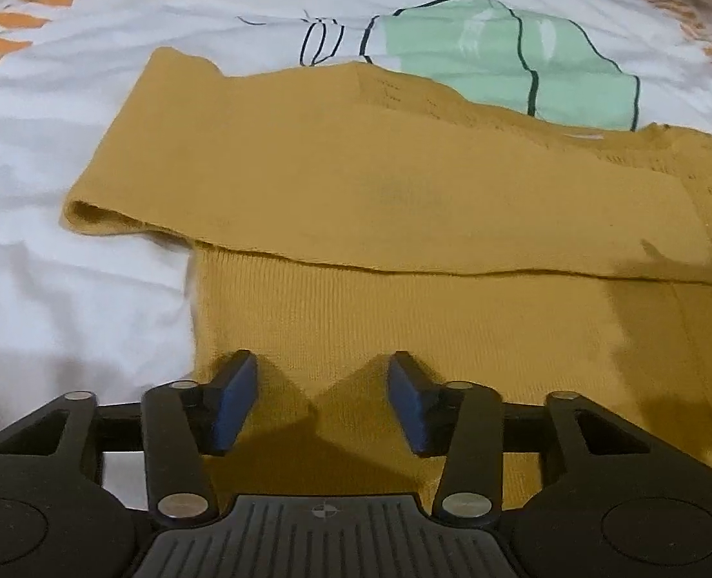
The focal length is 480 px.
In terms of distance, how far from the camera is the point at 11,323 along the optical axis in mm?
136

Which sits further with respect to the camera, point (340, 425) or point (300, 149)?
point (300, 149)

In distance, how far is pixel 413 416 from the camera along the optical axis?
106 mm

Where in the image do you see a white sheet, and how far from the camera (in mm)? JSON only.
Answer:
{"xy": [6, 275], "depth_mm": 147}

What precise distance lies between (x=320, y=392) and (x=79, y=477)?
84mm

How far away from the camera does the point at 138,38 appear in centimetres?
28.1

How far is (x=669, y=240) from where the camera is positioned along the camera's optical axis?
0.691 ft

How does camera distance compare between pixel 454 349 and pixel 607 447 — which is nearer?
pixel 607 447

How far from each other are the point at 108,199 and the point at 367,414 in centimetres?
12.4

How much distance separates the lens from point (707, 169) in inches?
10.39

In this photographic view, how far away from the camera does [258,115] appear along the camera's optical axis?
22.4 centimetres

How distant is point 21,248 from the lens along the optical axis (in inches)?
6.14

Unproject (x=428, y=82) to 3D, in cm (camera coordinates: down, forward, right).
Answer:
(-13.2, 28.9, 4.9)

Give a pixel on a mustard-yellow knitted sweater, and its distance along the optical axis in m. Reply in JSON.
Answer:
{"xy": [458, 236], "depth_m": 0.188}

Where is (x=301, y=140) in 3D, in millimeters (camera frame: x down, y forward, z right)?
(-68, 214, -25)

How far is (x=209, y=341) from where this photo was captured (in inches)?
5.73

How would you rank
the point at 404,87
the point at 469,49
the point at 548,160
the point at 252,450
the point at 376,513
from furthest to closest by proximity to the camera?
the point at 469,49, the point at 404,87, the point at 548,160, the point at 252,450, the point at 376,513

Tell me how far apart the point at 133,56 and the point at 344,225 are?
7.97 inches

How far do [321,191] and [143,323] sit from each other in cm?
8.8
